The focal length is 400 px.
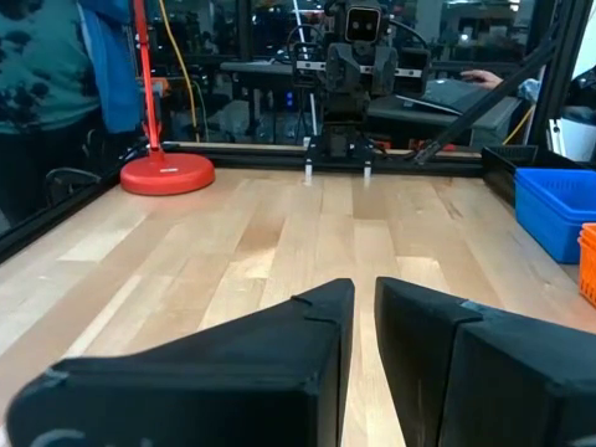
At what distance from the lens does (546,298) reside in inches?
15.48

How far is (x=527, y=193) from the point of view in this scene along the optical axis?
511 mm

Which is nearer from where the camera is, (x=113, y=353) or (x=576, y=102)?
(x=113, y=353)

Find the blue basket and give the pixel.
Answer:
[580,204]

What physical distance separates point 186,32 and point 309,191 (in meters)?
2.626

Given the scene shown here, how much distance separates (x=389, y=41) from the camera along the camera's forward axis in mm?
592

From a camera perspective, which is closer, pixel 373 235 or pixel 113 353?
pixel 113 353

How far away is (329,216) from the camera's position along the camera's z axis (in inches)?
22.45

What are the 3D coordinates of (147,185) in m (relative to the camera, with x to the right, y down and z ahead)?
(-0.225, -0.057, 0.619)

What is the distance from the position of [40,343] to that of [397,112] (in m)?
0.808

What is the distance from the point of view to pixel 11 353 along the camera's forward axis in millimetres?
332

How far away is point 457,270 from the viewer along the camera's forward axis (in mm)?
443

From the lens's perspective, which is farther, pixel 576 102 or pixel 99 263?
pixel 576 102

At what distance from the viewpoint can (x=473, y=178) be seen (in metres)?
0.726

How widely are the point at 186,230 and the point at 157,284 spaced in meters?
0.122

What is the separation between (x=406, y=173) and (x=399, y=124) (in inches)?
9.30

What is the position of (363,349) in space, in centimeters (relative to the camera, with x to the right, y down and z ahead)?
(5.5, 10.5, 33.1)

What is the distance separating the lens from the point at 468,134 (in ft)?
2.695
